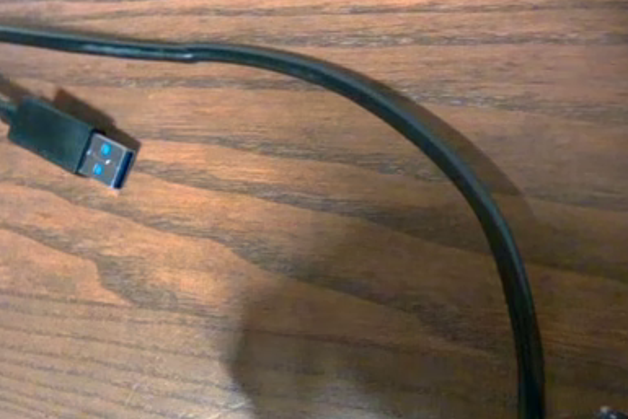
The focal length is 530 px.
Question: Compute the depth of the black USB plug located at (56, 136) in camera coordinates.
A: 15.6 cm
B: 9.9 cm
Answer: A: 15.6 cm

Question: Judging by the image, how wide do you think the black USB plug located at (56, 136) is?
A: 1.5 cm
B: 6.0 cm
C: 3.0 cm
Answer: A: 1.5 cm

